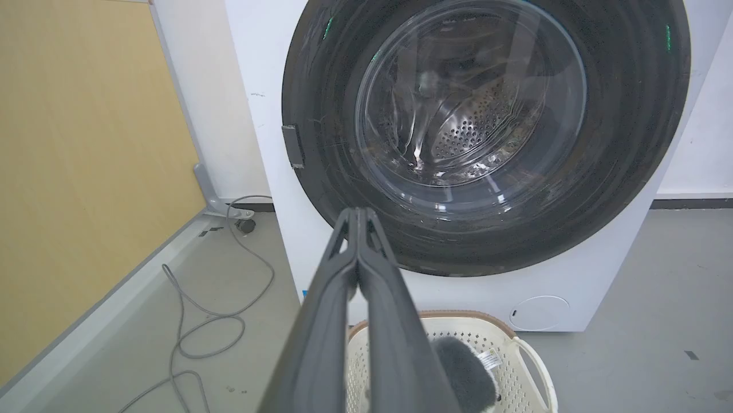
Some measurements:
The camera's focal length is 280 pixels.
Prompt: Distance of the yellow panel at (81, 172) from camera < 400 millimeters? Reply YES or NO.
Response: NO

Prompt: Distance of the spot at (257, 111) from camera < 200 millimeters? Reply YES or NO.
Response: NO

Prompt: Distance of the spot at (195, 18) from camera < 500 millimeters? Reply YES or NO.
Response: NO

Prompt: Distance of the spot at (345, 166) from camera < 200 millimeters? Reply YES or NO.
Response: NO

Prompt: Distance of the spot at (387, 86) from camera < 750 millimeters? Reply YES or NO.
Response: YES

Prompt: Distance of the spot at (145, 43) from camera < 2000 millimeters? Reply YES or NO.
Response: YES

